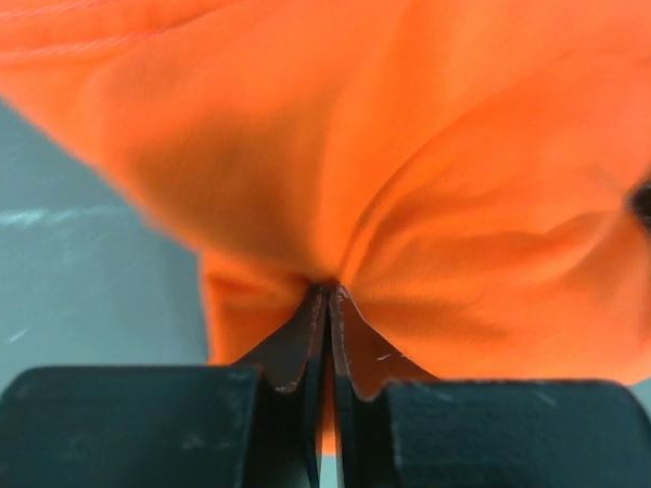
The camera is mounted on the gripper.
What's the depth to the point at (534, 22)? (in inches) Just the number.
4.9

Of the point at (264, 1) and the point at (495, 374), which one is farther from the camera?
point at (495, 374)

What is the distance between the point at (534, 22) and the point at (373, 221), measured point to point? (in inches) Just the number.
3.0

distance from the point at (20, 297) to the point at (275, 377)? (in inches) Just the number.
4.5

Do you think the point at (275, 377) or the point at (413, 103) is closer to the camera?
point at (275, 377)

Next, the distance between the point at (495, 374) and the point at (264, 1). (in inches) Just the number.
5.6

